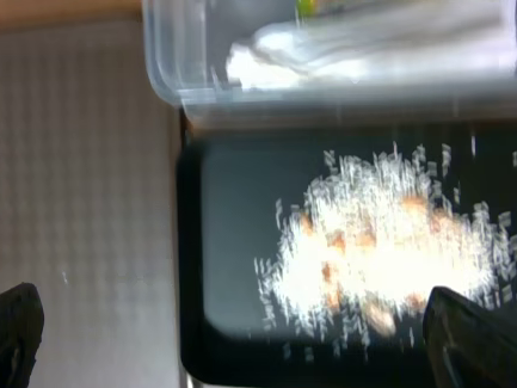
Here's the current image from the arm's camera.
The grains seen at x=388, y=245: how far in front of the fingers, along the direction the hand points?
172 millimetres
vertical distance from gripper axis to the napkin seen at x=374, y=42 (end-effector frame)?
45 millimetres up
left or right to line up w/ the grains seen at x=388, y=245?
right
